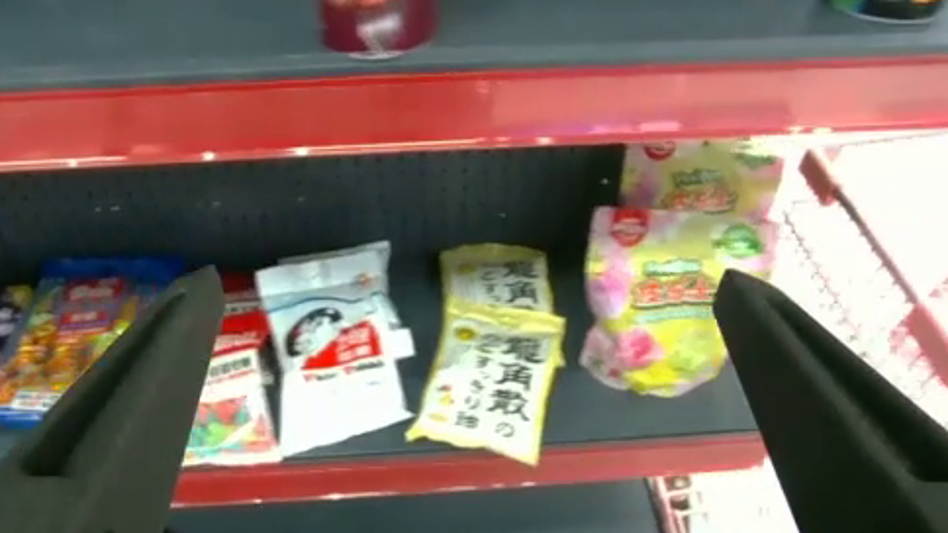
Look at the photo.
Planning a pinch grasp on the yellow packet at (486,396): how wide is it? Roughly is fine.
about 12cm
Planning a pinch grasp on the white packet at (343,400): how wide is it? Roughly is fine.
about 12cm
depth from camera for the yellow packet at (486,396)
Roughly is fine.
about 67cm
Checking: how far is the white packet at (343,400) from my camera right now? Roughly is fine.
about 67cm
